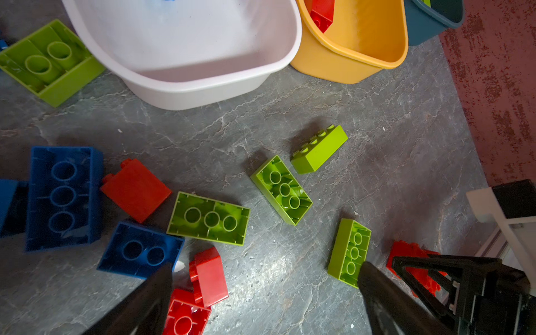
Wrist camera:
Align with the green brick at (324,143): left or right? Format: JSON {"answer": "right"}
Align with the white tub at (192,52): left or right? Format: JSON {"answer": "left"}
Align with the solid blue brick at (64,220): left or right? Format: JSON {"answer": "left"}
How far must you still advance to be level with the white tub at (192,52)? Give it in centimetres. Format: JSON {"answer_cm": 16.0}
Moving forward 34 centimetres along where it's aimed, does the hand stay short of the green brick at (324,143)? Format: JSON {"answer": false}
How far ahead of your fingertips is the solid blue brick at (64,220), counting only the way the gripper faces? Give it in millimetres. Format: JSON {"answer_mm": 40}
